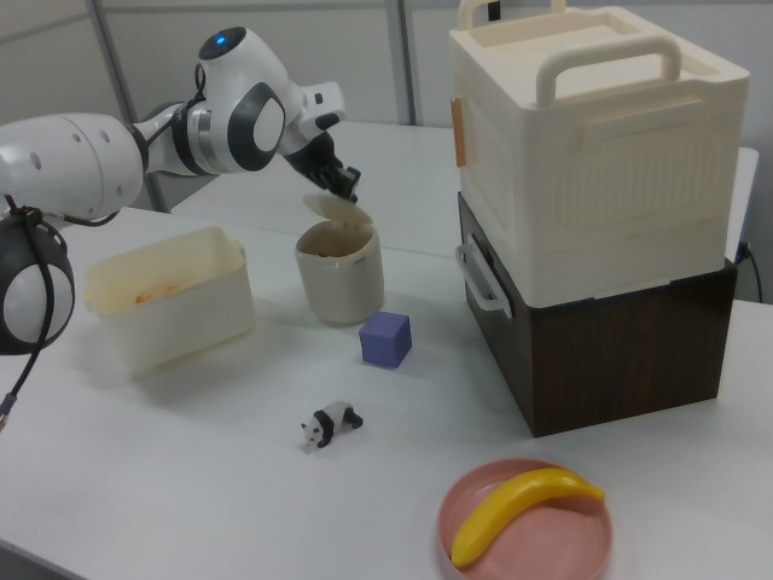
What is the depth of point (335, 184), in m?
1.137
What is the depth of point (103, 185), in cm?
71.8
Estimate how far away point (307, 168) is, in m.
1.076
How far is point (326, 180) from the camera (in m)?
1.126
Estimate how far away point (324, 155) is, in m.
1.071
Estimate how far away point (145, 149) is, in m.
0.914
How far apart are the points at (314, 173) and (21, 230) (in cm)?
55.7
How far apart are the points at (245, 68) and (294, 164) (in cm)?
19.2
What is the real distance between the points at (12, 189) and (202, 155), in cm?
30.8
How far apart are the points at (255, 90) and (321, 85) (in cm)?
14.2
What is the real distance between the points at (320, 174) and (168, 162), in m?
0.241
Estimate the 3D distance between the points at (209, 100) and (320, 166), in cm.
21.3
